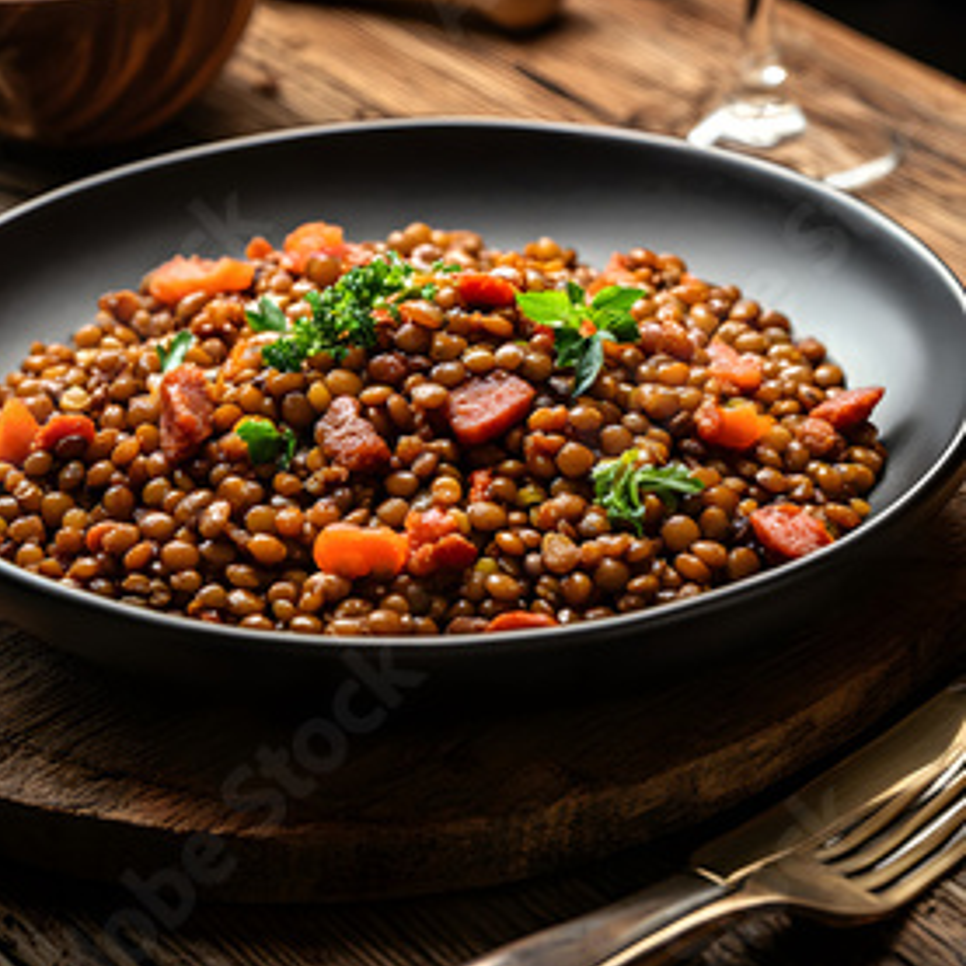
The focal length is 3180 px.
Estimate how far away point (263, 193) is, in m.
0.80
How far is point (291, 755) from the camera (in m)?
0.65
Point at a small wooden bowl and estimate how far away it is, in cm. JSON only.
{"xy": [78, 33], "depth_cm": 84.0}
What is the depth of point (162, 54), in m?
0.85
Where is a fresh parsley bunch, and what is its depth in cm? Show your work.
Pixel: (340, 312)
Opposite edges: (263, 353), (416, 273)
Span in the image = √((416 − 263)² + (353 − 273)²) = 173 px
True span ≈ 3.8 cm
Distance = focal length × true span ÷ span in the image = 3180 × 3.8 ÷ 173 = 69.8 cm
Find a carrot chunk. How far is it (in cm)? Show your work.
Pixel: (200, 277)
Opposite edges: (148, 284), (252, 270)
Span in the image = √((252 − 148)² + (284 − 270)²) = 105 px
True span ≈ 2.5 cm
Distance = focal length × true span ÷ span in the image = 3180 × 2.5 ÷ 105 = 75.7 cm
